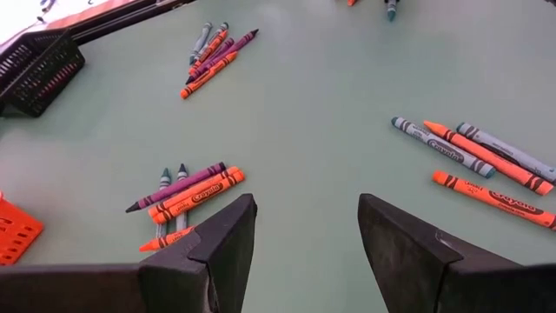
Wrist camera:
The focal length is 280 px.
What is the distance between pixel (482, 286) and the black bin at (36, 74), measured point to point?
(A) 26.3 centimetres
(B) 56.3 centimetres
B
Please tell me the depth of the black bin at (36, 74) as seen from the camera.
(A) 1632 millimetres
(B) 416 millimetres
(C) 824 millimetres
B
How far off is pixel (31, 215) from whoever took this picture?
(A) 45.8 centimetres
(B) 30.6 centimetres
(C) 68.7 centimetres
B
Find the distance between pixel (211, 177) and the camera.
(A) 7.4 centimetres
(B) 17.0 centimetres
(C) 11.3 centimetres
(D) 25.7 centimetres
D
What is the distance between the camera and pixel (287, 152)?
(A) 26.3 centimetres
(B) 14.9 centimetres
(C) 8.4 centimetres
A
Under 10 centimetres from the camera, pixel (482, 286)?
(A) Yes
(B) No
A
